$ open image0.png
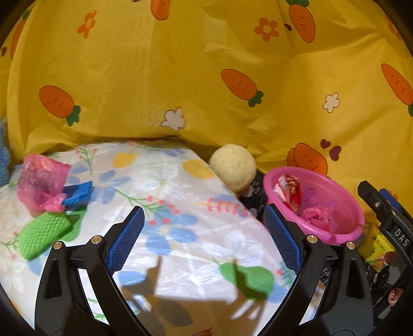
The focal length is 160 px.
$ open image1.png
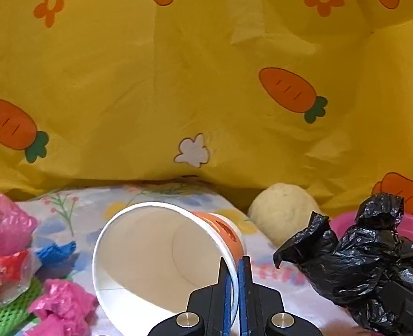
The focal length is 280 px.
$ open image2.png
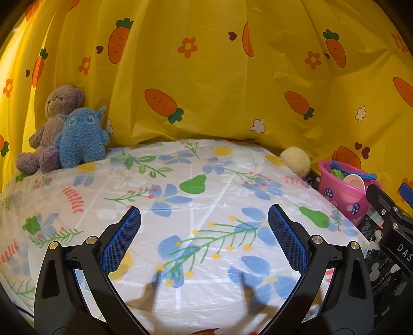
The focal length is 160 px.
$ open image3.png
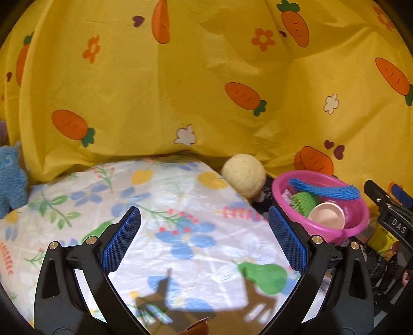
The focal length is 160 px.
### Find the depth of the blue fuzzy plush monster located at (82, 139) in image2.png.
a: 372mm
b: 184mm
a

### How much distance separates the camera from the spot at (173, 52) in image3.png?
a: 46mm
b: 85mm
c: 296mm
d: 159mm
c

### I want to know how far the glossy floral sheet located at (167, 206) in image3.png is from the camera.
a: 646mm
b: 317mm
b

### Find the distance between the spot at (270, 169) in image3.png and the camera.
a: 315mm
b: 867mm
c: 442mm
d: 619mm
d

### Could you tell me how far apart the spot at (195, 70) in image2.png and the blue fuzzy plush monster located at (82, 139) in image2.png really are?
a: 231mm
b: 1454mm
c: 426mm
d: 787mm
c

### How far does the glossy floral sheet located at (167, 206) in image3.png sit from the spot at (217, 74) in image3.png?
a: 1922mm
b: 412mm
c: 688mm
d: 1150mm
b

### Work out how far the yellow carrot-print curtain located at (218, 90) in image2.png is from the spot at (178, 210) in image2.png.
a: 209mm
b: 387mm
b

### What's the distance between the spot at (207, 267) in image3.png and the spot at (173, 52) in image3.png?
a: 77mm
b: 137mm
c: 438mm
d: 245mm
c

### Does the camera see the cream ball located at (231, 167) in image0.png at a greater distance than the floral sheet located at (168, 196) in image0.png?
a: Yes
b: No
a

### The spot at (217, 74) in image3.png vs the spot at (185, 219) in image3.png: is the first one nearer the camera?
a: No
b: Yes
a

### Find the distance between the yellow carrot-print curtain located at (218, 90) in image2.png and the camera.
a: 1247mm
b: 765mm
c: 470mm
c

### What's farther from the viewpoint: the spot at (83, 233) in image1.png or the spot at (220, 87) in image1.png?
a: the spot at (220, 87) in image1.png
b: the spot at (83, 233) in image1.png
a

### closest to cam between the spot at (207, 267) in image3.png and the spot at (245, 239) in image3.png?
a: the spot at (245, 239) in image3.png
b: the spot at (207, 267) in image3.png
b

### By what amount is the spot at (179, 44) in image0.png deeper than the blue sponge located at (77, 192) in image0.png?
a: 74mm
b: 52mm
a

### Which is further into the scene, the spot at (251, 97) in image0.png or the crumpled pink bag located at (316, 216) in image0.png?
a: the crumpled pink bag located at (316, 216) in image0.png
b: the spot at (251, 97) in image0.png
b

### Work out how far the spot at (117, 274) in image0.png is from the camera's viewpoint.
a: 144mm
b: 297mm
a

